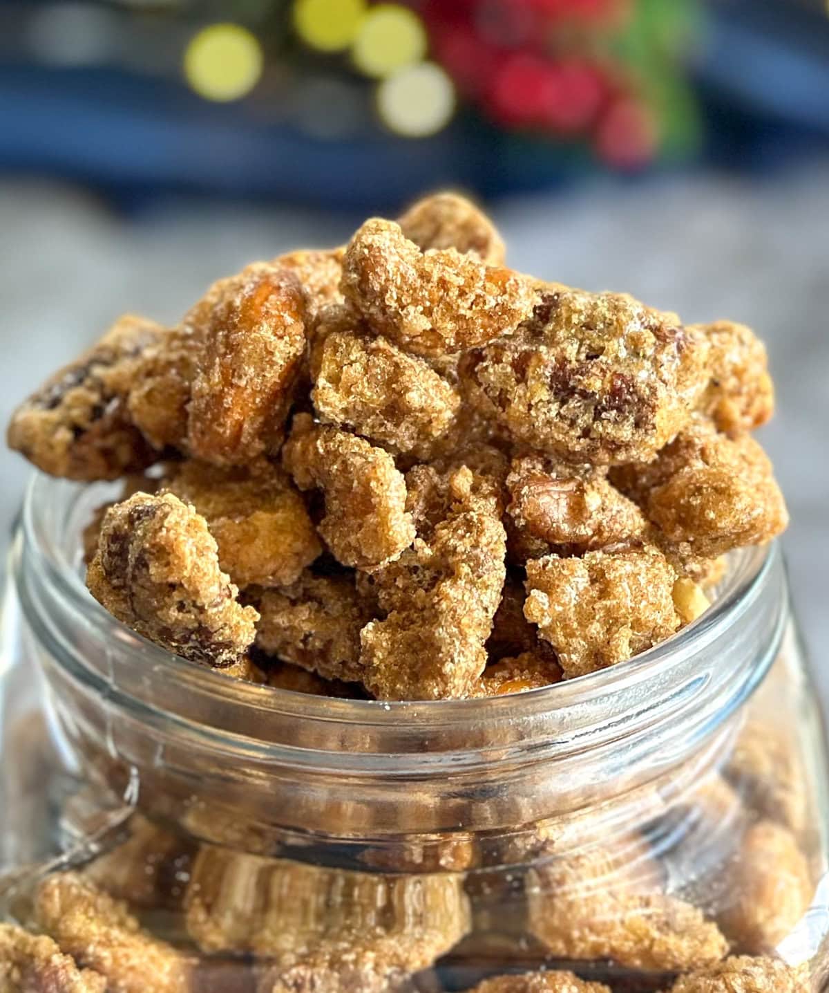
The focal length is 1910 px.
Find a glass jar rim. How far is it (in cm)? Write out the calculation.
Position in the image: (393, 723)
Edge pixels: (36, 633), (744, 699)
Span in pixels = √((744 − 36)² + (699 − 633)²) = 711 px
Actual span ≈ 7.7 cm
Distance = focal length × actual span / span in pixels = 1910 × 7.7 / 711 = 20.7 cm
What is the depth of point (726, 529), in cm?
20.4
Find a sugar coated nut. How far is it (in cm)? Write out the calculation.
Position in the image: (430, 292)
Edge pixels: (343, 266), (526, 318)
Span in pixels = √((526 − 343)² + (318 − 266)²) = 190 px
Actual span ≈ 2.0 cm
Distance = focal length × actual span / span in pixels = 1910 × 2.0 / 190 = 20.1 cm
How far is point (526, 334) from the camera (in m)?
0.205
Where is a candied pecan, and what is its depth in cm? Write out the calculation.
Position in the image: (590, 378)
Edge pixels: (461, 380), (703, 375)
Span in pixels = √((703 − 461)² + (380 − 375)²) = 242 px
Actual span ≈ 2.6 cm
Distance = focal length × actual span / span in pixels = 1910 × 2.6 / 242 = 20.5 cm
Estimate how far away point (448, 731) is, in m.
0.197
